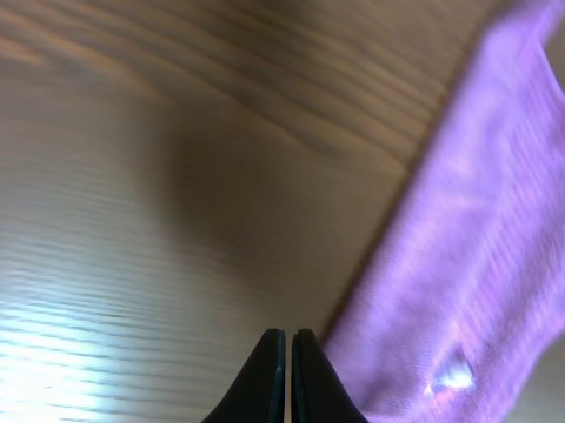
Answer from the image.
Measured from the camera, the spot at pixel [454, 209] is 265 millimeters away.
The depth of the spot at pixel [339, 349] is 238 millimeters.
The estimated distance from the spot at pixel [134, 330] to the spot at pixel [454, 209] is 218 millimeters.
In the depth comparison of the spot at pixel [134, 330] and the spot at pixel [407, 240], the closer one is the spot at pixel [134, 330].
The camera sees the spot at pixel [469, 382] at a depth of 275 millimeters.
